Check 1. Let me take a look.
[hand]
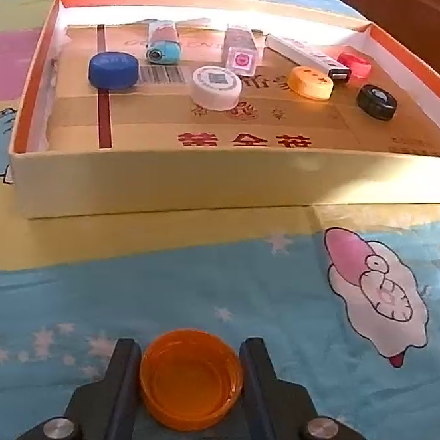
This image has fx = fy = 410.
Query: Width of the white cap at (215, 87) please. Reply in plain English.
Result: It's about 2.9 cm across.
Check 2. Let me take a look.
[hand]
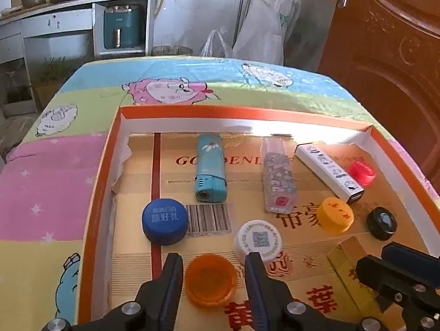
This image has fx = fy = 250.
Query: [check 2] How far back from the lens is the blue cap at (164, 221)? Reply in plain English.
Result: That's 15.2 cm.
